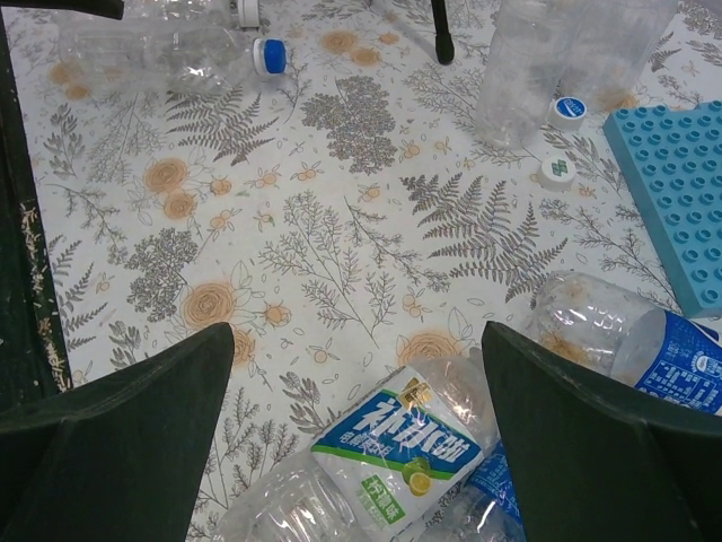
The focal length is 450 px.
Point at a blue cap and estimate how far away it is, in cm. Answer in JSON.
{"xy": [274, 50], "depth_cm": 41.8}
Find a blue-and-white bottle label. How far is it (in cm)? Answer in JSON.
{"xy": [685, 372], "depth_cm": 24.0}
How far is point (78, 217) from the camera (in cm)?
38.9
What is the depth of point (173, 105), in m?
0.450
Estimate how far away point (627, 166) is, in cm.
36.7
